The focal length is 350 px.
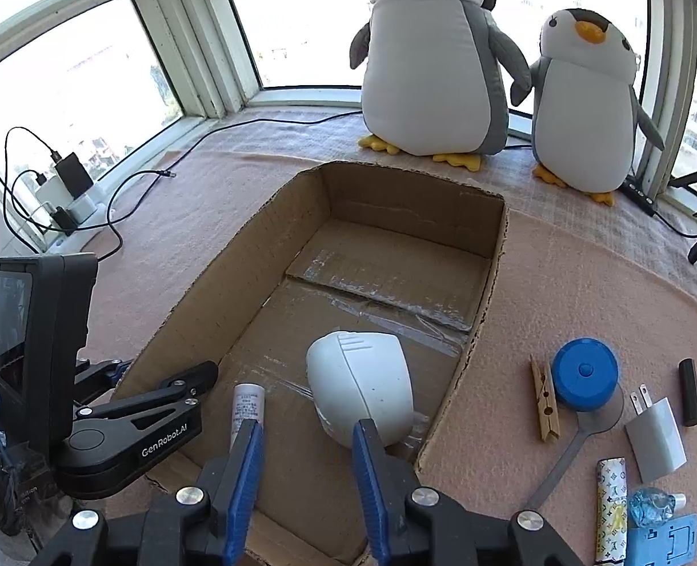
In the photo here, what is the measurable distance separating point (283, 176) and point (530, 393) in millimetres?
344

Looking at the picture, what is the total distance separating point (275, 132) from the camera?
0.506 m

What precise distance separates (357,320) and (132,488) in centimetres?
20.7

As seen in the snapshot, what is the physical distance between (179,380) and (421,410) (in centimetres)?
15.0

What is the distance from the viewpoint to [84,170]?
1.292 feet

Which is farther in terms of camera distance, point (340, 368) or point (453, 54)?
point (453, 54)

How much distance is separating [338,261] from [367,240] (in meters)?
0.033

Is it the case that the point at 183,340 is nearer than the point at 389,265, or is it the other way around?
the point at 183,340

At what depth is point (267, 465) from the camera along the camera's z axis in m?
0.189

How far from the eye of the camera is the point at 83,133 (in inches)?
16.68

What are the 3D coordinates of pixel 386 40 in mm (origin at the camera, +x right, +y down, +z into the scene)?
(49, -268, 319)

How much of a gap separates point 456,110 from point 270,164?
236 mm

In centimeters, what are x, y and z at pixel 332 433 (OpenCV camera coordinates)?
(-0.7, 7.4, 16.4)

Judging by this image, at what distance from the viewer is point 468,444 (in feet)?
0.616

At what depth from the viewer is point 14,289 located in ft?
0.305

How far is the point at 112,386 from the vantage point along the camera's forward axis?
19.0cm

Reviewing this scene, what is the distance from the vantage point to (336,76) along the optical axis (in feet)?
1.753

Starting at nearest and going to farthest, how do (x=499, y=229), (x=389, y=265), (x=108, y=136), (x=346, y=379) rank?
(x=346, y=379) < (x=499, y=229) < (x=389, y=265) < (x=108, y=136)

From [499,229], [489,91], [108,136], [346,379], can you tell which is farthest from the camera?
[108,136]

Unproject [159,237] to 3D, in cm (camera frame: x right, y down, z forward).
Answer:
(-21.9, -6.0, 37.1)

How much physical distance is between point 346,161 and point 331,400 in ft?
0.653

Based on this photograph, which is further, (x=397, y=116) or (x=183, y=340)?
(x=397, y=116)

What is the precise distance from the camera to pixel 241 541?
6.3 centimetres
